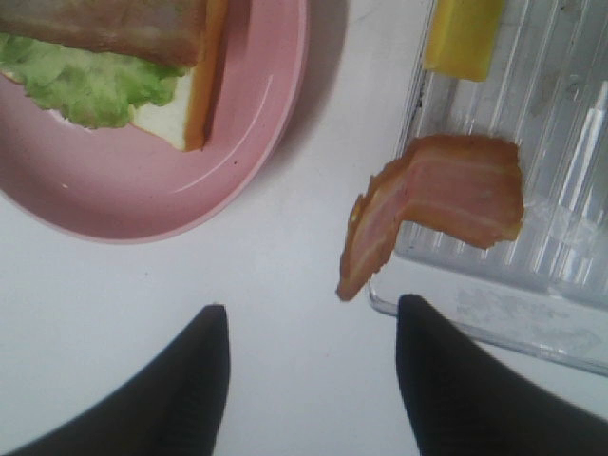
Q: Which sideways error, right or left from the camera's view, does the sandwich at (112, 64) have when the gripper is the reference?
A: left
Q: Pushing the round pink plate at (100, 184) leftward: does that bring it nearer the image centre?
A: no
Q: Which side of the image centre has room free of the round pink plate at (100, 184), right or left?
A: right
